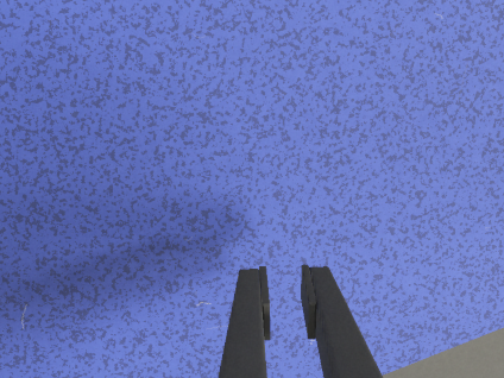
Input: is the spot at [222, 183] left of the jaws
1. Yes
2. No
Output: 1
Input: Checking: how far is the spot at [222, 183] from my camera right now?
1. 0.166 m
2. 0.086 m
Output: 1
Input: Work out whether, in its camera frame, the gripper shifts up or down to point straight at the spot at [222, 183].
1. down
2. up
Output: 2
